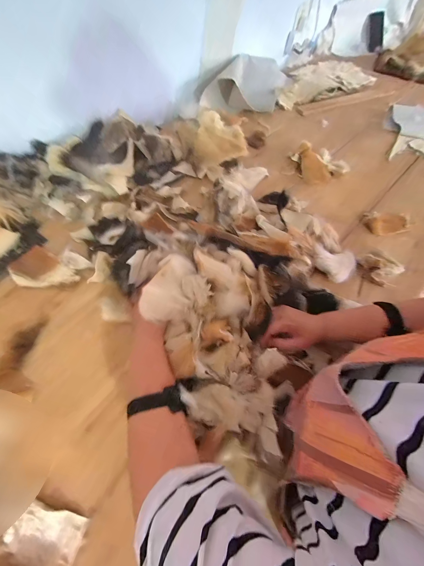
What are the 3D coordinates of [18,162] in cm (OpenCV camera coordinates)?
(-47.1, -29.2, 54.3)

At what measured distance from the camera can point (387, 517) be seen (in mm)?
154

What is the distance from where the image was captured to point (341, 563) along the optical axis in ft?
0.50

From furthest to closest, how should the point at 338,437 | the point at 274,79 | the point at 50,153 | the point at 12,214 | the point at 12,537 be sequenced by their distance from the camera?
1. the point at 274,79
2. the point at 50,153
3. the point at 12,214
4. the point at 12,537
5. the point at 338,437

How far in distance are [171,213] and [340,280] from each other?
44.2 centimetres

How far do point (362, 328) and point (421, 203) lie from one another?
63.2 cm

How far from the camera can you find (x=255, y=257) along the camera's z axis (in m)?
0.46

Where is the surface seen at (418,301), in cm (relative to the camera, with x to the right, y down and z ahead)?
(35.2, 3.1, 38.2)

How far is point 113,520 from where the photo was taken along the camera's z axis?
0.34 metres

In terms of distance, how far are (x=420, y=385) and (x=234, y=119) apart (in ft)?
2.81

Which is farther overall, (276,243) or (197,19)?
(197,19)

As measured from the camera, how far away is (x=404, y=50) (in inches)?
34.93

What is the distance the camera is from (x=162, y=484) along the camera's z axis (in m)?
0.24

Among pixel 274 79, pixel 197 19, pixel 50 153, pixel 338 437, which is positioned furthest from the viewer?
pixel 274 79

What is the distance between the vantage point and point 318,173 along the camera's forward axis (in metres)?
0.67

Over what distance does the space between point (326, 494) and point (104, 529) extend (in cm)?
33.6

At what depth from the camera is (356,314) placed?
16.01 inches

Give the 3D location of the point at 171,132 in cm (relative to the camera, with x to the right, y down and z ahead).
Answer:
(-12.4, -45.8, 68.0)

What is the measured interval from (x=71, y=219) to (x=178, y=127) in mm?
407

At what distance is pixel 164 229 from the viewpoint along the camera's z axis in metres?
0.50

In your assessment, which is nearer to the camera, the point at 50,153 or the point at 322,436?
the point at 322,436

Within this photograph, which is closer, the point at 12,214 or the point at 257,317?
the point at 257,317

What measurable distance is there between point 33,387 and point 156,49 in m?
1.16
